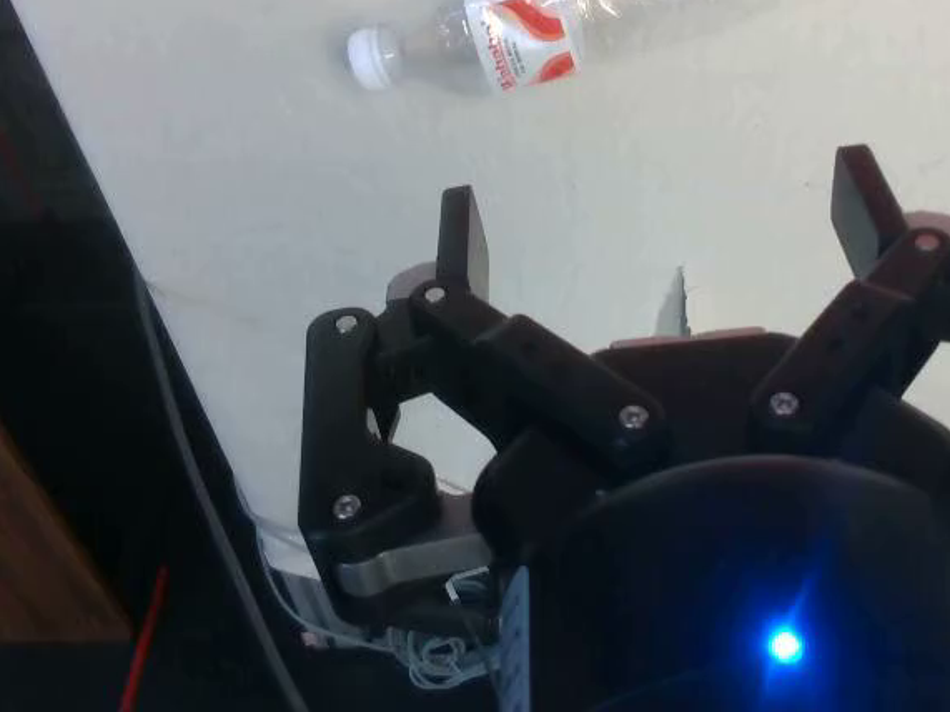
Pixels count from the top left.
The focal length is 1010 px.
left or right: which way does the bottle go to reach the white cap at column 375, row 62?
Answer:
Left.
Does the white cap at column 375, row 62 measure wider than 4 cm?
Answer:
No.
